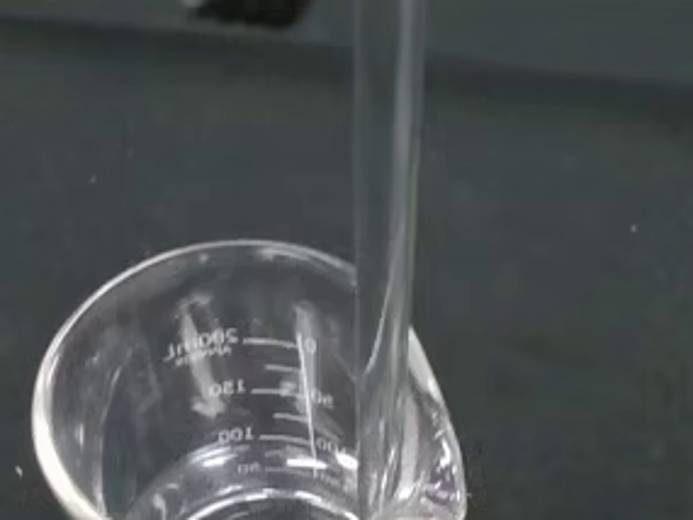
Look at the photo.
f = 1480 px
Query: How much further away from here is the spot at pixel [560, 258] than the spot at pixel [327, 300]? Roughly is fine.
Result: Approx. 12 cm
Query: How much further away from here is the spot at pixel [558, 71] than the spot at pixel [195, 280]? Roughly is fine.
Result: Approx. 16 cm
Query: What distance is the spot at pixel [120, 321] from the camera at? Roughly is fine.
Result: Approx. 27 cm
Query: Which is the more faraway one, the spot at pixel [628, 108] or the spot at pixel [370, 348]?
Result: The spot at pixel [628, 108]
Query: distance from the spot at pixel [327, 300] to the spot at pixel [628, 108]? Roughly is fine.
Result: Approx. 18 cm
Query: How far do you reckon the spot at pixel [558, 71] is from the spot at pixel [560, 258]? Roughly is fine.
Result: Approx. 7 cm
